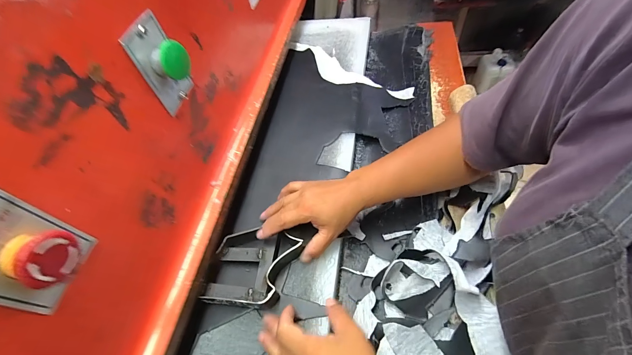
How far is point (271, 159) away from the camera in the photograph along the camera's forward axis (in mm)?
534

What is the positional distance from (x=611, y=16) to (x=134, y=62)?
37.2 cm

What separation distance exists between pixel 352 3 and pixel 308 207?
1.84m

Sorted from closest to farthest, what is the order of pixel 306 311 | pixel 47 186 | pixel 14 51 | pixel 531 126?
pixel 14 51
pixel 47 186
pixel 531 126
pixel 306 311

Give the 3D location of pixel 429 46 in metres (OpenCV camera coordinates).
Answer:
(0.277, -0.320, 0.696)

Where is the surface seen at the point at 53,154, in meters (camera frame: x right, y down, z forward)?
(-0.193, -0.017, 0.210)

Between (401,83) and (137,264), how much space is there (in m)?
0.61

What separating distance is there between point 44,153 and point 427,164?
394 millimetres

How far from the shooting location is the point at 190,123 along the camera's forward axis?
36.1cm

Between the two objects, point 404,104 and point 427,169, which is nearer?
point 427,169

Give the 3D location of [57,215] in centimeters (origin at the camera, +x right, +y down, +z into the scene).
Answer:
(-19.5, 2.8, 21.6)

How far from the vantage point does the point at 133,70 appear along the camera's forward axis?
0.28m

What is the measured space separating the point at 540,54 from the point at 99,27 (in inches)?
14.68

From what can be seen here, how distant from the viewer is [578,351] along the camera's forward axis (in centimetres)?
18.6

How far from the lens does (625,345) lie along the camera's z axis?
147mm

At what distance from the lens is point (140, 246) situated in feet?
1.25

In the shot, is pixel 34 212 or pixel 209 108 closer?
pixel 34 212

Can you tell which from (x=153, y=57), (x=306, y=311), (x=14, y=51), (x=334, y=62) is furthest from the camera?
(x=334, y=62)

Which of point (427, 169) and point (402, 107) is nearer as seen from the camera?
point (427, 169)

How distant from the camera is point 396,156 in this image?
0.41 meters

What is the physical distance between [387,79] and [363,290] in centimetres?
48.5

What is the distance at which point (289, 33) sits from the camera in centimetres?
67.0

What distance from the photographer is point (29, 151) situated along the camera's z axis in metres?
0.20
